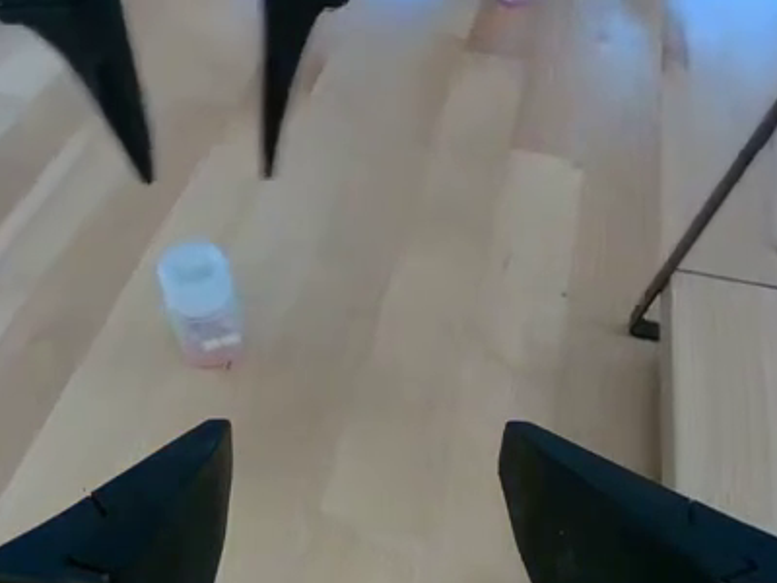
<question>aligned with the white-topped bottle within 3 centimeters?
(A) Yes (B) No</question>
<answer>B</answer>
